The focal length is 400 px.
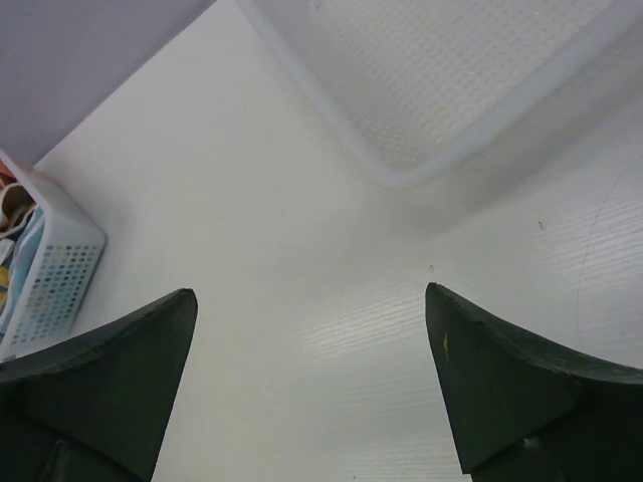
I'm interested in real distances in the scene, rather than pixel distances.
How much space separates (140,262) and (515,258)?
0.490 m

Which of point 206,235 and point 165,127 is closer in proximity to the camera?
point 206,235

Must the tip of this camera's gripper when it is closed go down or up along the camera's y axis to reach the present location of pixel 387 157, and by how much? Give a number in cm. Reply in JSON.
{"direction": "up", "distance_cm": 8.1}

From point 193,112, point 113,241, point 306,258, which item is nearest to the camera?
point 306,258

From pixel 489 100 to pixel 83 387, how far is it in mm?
351

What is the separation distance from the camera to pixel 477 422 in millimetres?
100

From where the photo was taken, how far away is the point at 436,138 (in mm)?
354

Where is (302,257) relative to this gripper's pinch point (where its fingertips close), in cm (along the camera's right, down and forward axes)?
(-1.6, -0.5, 26.8)

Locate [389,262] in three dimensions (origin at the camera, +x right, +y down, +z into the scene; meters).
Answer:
(0.060, 0.017, 0.365)

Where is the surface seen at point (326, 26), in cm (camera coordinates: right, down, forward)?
(0.3, -24.5, 44.4)

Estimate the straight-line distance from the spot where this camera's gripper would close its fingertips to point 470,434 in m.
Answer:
0.070

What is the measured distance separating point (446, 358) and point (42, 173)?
0.843 m

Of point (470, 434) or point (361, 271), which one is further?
point (361, 271)

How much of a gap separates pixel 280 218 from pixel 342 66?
0.576 feet

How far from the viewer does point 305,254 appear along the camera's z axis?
0.415 m

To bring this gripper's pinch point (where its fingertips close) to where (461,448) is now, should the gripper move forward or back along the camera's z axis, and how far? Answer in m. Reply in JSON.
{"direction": "back", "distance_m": 0.037}

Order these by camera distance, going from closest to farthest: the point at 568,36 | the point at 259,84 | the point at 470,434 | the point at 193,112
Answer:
the point at 470,434
the point at 568,36
the point at 259,84
the point at 193,112

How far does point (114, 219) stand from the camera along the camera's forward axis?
2.039ft

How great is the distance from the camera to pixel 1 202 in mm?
620

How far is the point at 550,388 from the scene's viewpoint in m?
0.067

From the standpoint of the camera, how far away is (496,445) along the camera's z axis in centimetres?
8.9

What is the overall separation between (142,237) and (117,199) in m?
0.101

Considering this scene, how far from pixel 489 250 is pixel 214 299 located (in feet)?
1.037

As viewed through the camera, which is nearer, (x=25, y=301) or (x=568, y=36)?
(x=568, y=36)

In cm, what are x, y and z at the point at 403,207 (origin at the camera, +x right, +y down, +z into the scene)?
(7.3, -3.4, 36.5)

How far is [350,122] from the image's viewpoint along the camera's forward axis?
29.3 centimetres

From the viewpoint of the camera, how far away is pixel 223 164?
0.502m
